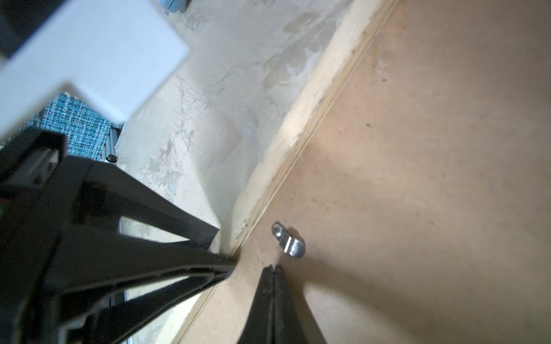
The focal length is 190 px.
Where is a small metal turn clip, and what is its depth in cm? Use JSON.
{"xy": [287, 241], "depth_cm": 9.8}
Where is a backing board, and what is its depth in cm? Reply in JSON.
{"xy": [432, 148], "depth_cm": 6.9}
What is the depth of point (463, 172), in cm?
6.4
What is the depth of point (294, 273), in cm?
9.4
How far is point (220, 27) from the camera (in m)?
0.21
